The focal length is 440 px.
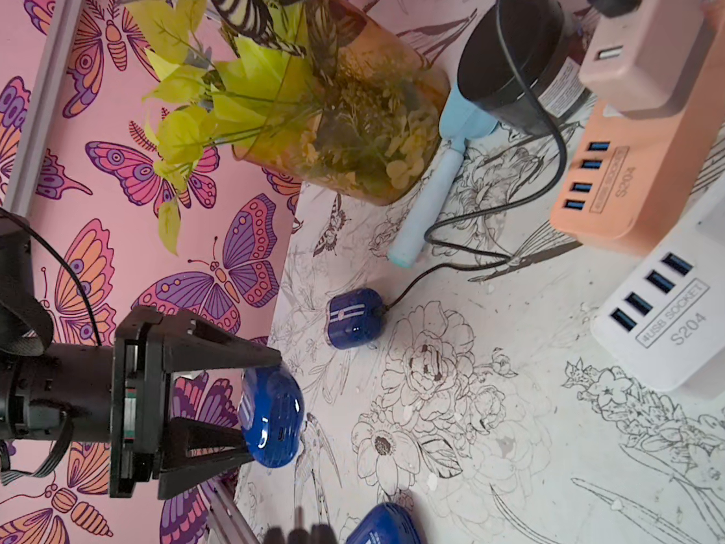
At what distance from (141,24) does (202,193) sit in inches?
14.49

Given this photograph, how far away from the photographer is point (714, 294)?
0.679ft

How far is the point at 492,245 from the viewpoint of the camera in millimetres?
354

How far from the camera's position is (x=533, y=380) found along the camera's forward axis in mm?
297

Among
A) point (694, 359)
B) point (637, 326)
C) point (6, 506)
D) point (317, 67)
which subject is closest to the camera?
point (694, 359)

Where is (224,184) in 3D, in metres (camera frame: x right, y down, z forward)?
(-0.242, -0.142, 0.741)

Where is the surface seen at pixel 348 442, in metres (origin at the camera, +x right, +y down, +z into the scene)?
(-0.017, 0.162, 0.439)

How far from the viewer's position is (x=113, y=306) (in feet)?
2.10

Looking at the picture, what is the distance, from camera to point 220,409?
723 millimetres

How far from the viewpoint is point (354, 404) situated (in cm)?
44.8

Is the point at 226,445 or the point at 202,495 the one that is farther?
the point at 202,495

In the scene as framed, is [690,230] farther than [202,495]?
No

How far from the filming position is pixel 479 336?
34.1cm

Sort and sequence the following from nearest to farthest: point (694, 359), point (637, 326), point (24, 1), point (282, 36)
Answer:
point (694, 359)
point (637, 326)
point (282, 36)
point (24, 1)

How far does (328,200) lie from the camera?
2.042 feet

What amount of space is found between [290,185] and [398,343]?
0.47 m

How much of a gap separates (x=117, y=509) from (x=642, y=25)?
2.623ft

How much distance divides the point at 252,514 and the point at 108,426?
41.3 cm

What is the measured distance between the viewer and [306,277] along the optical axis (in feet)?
2.04

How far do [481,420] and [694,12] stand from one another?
0.23 meters

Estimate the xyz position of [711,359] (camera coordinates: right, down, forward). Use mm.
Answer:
(140, 35, 202)

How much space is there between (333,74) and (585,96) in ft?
0.61

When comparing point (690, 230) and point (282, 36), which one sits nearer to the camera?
point (690, 230)
